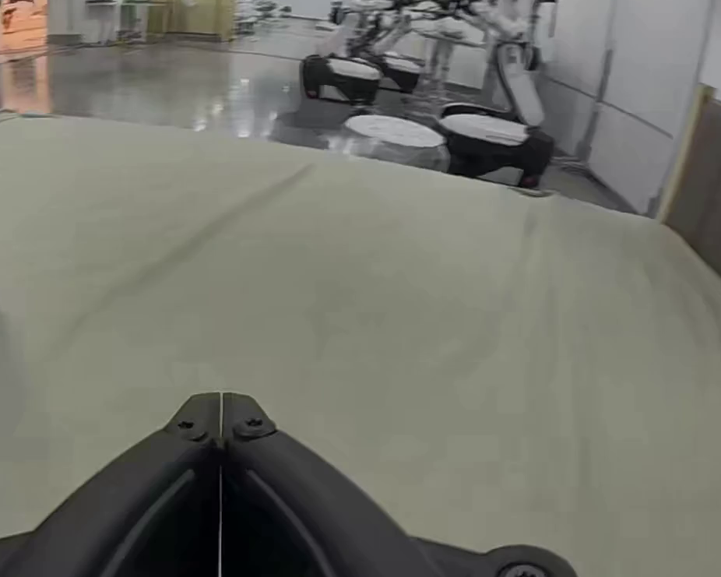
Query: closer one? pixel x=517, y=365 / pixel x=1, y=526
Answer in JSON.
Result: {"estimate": "pixel x=1, y=526"}
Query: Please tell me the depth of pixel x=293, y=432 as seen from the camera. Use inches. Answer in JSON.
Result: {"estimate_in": 14}
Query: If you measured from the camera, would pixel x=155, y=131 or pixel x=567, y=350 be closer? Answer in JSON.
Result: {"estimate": "pixel x=567, y=350"}
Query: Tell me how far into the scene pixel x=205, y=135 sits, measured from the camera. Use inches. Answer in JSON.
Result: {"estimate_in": 36}
